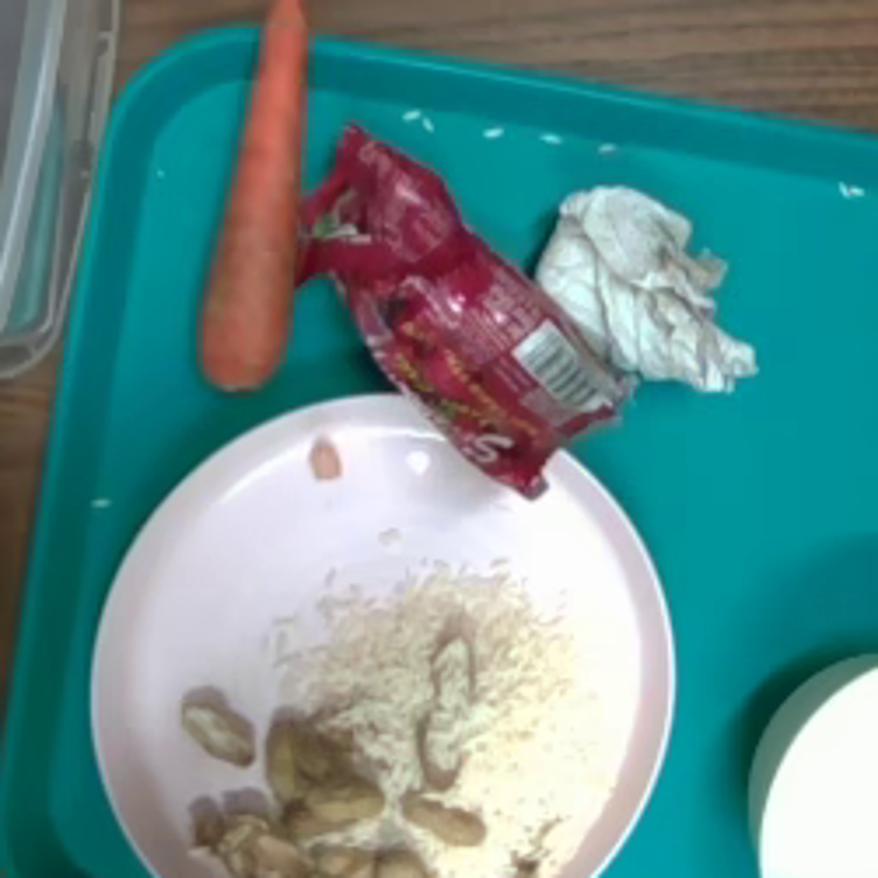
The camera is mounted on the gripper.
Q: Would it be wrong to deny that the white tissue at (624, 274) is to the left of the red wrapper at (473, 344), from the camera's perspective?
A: no
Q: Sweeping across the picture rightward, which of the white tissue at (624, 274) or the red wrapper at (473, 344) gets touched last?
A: the white tissue
